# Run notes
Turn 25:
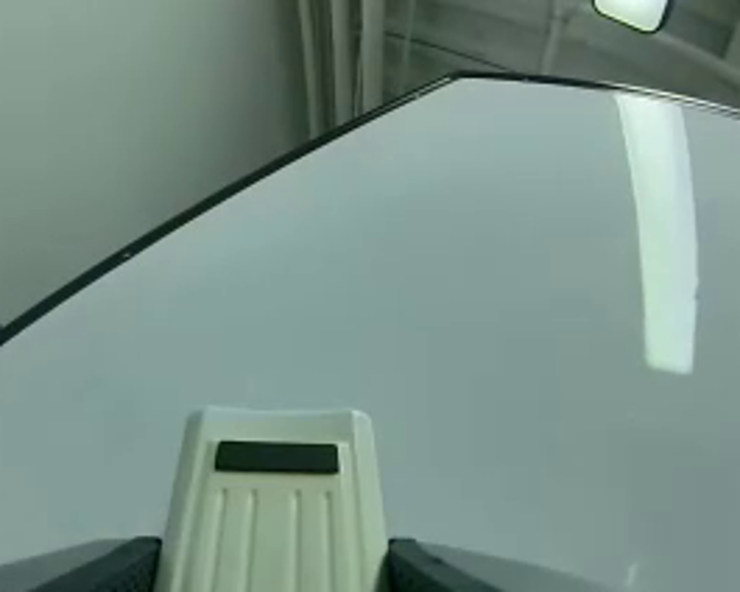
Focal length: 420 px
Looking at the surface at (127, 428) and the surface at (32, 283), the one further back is the surface at (32, 283).
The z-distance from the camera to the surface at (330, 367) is 15.9 cm.
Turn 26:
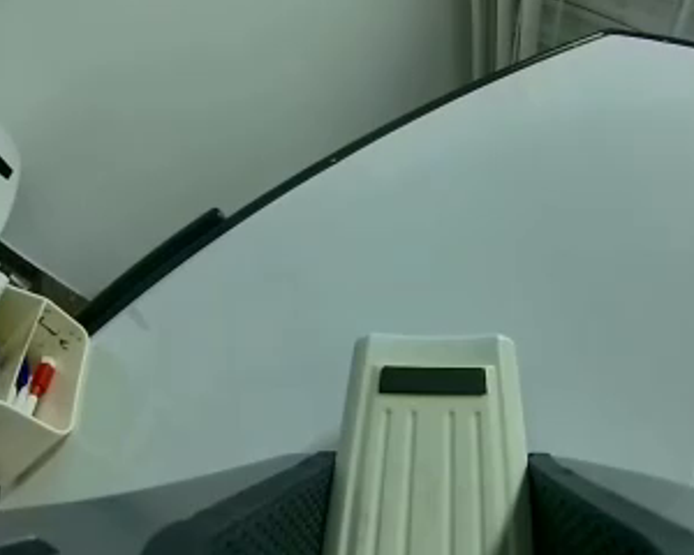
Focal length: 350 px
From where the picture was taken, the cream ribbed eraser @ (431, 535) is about 7.4 cm away.
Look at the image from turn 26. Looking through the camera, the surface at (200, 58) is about 133.5 cm away.
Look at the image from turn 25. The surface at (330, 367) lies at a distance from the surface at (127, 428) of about 8.6 cm.
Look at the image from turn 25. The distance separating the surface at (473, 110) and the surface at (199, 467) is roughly 38.7 cm.
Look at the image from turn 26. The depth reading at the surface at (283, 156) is 183.9 cm.
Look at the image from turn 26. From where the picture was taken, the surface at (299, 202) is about 30.3 cm away.
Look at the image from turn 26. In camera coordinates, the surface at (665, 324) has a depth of 10.3 cm.
